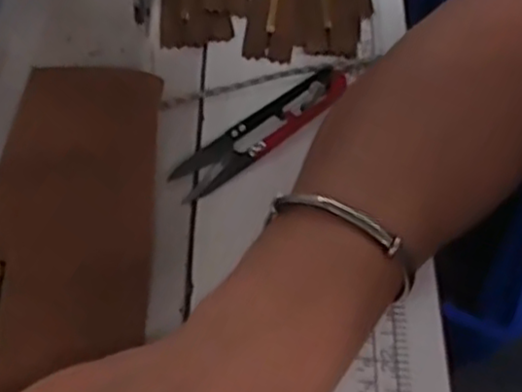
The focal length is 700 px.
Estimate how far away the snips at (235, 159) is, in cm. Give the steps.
Edge pixels: (184, 199), (347, 83)
True size ≈ 10.0 cm
Apparent size = √((347 − 184)² + (199 − 83)²) = 200 px
Distance from the camera = focal length × true size ÷ apparent size = 700 × 10.0 ÷ 200 = 35.0 cm
